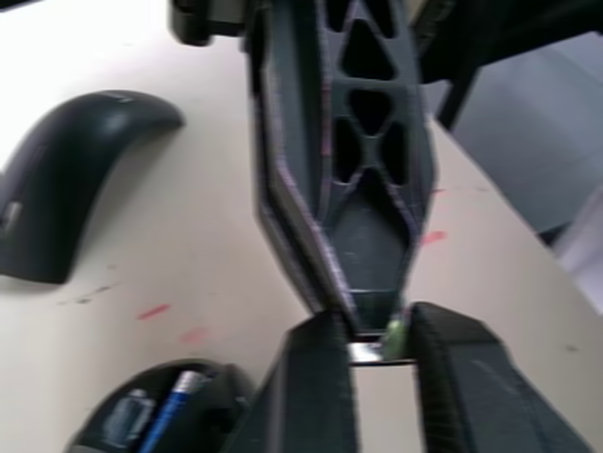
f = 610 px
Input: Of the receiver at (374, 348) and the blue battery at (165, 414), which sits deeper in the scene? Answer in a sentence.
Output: Seen from the camera, of the receiver at (374, 348) and the blue battery at (165, 414) the further one is the blue battery.
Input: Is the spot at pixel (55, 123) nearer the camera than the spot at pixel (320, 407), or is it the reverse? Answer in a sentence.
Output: Measured from the camera, the closer of the spot at pixel (55, 123) and the spot at pixel (320, 407) is the spot at pixel (320, 407).
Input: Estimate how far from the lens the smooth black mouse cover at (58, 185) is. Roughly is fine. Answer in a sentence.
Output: Measured from the camera, the smooth black mouse cover at (58, 185) is 250 mm away.
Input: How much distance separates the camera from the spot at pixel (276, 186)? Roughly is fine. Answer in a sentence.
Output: The range from the camera to the spot at pixel (276, 186) is 111 mm.
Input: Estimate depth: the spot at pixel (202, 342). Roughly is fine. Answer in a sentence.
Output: From the lens, the spot at pixel (202, 342) is about 208 mm away.
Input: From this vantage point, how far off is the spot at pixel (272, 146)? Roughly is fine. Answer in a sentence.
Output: Seen from the camera, the spot at pixel (272, 146) lies at a depth of 109 mm.
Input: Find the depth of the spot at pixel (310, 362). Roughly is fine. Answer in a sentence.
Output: The distance between the lens and the spot at pixel (310, 362) is 77 mm.
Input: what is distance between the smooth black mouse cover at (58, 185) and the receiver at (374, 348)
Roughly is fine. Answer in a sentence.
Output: As the crow flies, the smooth black mouse cover at (58, 185) to the receiver at (374, 348) is 191 mm.
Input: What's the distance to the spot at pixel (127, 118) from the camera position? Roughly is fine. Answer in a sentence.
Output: The photo places the spot at pixel (127, 118) at a depth of 271 mm.
